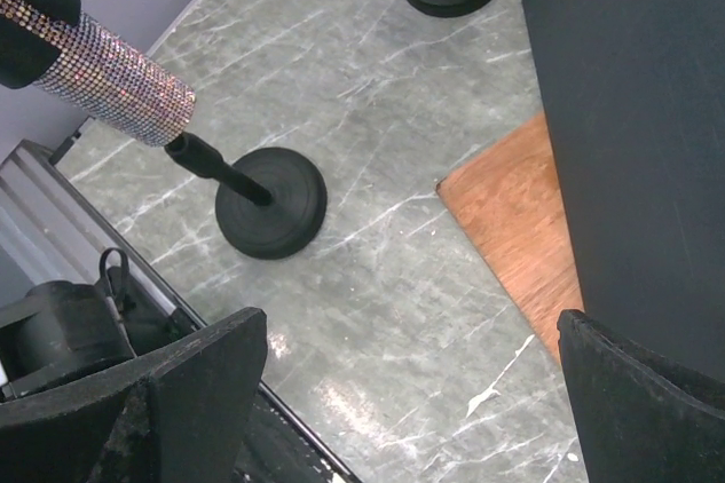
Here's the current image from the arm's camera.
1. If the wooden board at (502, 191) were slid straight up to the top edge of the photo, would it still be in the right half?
yes
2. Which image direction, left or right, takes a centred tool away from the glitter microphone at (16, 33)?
right
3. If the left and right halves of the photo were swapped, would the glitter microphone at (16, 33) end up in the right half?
yes
